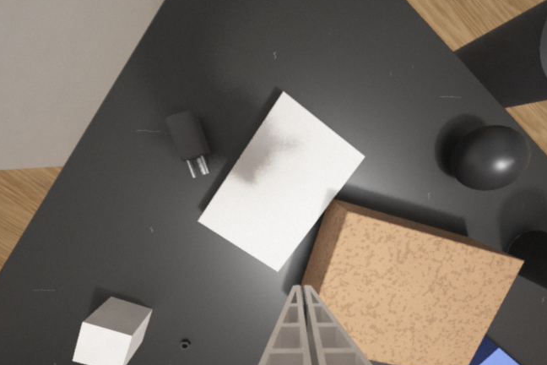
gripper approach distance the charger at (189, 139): 11.7 centimeters
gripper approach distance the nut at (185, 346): 14.2 centimeters
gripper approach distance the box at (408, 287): 8.8 centimeters
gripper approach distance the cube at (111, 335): 10.0 centimeters
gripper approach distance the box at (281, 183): 12.6 centimeters
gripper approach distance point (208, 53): 15.0 centimeters
